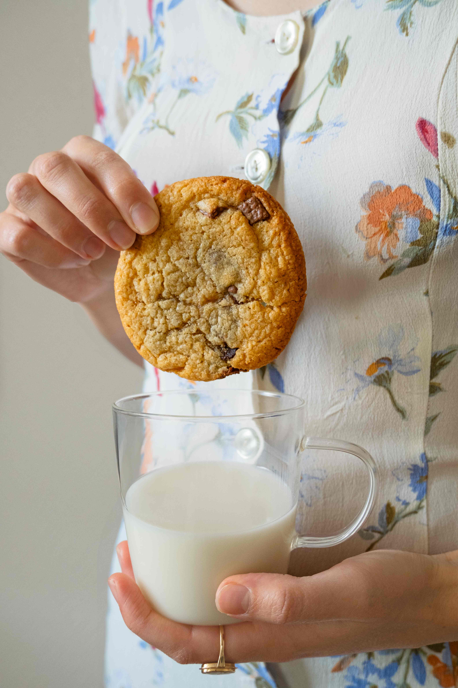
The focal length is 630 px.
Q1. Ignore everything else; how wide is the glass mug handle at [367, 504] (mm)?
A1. 40 mm

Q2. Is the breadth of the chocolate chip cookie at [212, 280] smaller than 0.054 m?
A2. no

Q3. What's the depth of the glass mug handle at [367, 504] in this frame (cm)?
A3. 29.6 cm

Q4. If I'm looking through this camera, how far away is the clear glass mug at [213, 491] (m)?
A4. 0.282 m

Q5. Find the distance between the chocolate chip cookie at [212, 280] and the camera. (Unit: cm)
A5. 29.5 cm

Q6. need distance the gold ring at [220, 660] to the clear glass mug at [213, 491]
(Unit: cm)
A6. 8.0 cm

